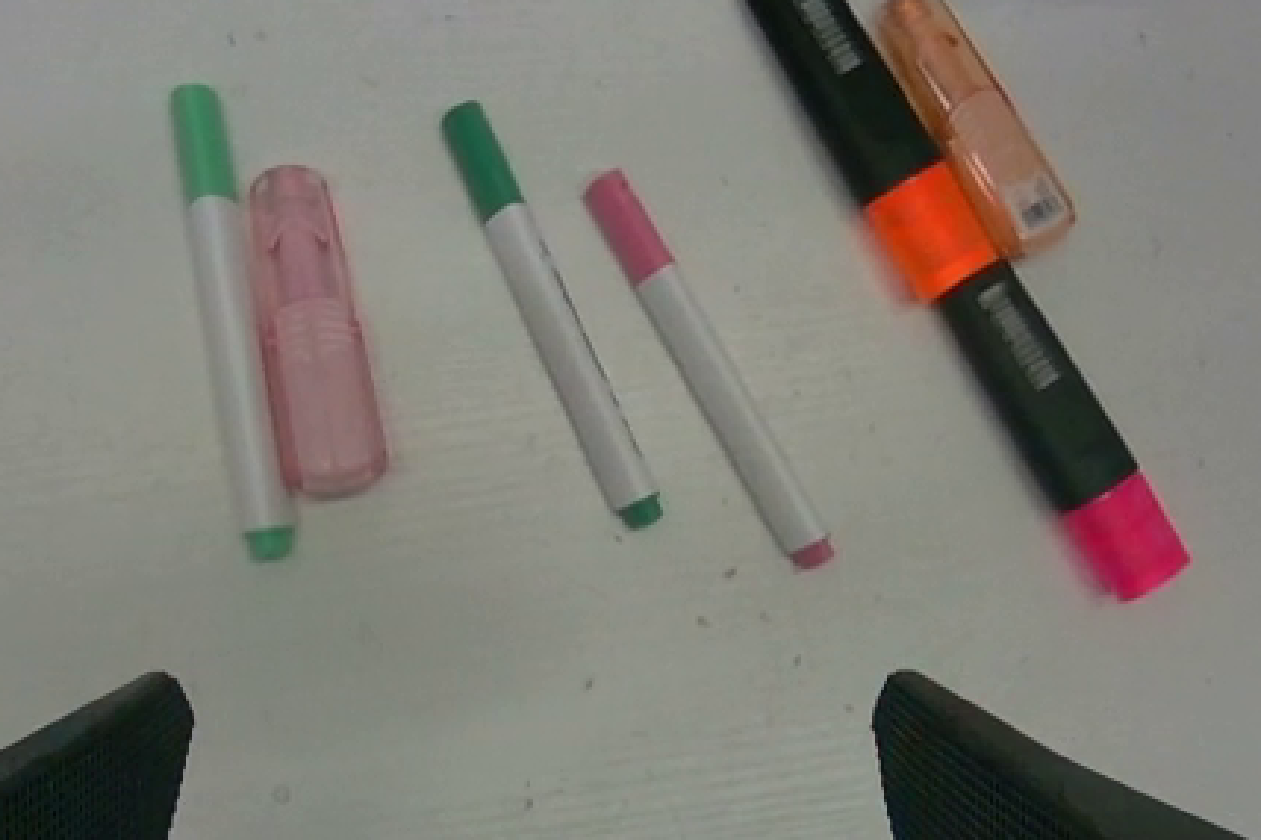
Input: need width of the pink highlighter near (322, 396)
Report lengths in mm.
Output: 26 mm
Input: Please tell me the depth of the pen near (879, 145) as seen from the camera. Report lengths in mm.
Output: 320 mm
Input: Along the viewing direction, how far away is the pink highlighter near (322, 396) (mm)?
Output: 292 mm
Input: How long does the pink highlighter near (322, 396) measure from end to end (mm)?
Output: 85 mm
